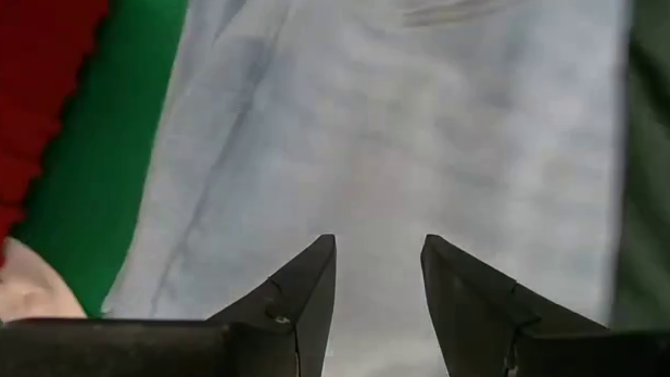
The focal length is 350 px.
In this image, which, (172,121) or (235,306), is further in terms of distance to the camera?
(172,121)

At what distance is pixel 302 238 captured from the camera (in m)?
0.210

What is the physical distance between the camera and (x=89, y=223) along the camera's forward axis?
230mm

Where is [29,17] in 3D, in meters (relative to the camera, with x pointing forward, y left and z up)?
(0.208, 0.181, 0.101)

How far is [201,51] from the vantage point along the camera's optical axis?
0.809 ft

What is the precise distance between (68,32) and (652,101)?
36.6 cm

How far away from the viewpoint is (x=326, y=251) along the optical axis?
0.299 feet

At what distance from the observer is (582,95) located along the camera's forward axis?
20.6 centimetres

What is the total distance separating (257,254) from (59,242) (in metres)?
0.137

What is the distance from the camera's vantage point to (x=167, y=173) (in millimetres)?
228

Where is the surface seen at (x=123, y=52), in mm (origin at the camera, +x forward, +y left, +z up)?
(257, 156, 100)

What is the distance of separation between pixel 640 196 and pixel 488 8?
0.144m

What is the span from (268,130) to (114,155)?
0.109m

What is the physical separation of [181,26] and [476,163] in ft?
0.742

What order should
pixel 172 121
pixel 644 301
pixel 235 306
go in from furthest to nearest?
1. pixel 172 121
2. pixel 644 301
3. pixel 235 306

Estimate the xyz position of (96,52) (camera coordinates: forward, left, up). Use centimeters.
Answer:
(26.0, 17.8, 10.1)

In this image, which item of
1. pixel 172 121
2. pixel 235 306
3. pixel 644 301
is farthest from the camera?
pixel 172 121

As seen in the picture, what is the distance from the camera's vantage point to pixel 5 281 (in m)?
0.222

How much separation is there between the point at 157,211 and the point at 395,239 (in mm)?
150

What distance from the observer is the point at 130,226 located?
227 mm

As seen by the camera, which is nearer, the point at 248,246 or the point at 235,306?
the point at 235,306

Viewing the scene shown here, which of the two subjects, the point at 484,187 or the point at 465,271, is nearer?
the point at 465,271

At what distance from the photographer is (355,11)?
240 mm
